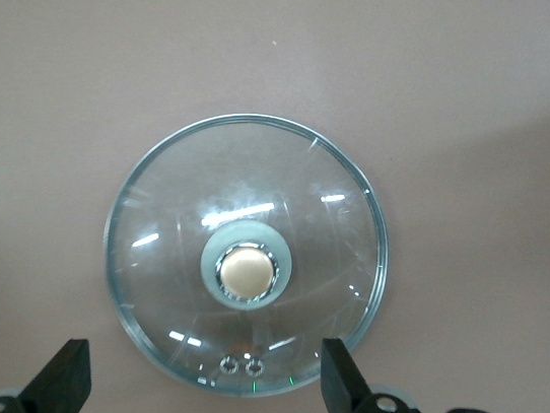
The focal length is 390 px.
Compared with the jaws, the lid @ (247, 246) is off to the right.
Projected onto the approach axis, the distance from the fingertips to the lid @ (247, 246) comes to 5 inches.
